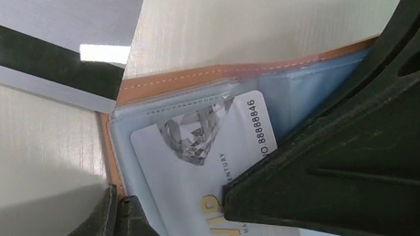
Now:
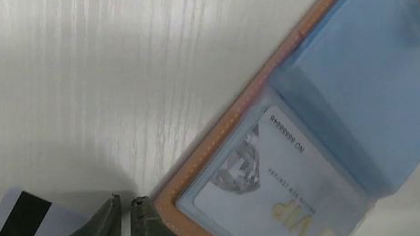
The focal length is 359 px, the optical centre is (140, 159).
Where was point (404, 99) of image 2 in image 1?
hidden
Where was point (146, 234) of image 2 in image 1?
on the gripper
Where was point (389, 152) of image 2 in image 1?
hidden
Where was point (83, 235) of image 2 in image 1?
on the gripper
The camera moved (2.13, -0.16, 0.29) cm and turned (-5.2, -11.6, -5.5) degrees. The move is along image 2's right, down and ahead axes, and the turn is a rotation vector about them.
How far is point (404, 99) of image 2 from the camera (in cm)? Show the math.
Same point in image 1: hidden, so can't triangulate
Depth by eye: about 16.3 cm
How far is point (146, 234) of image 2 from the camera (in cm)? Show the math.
Same point in image 1: it moves with the camera, so can't triangulate
Depth by eye: about 9.8 cm
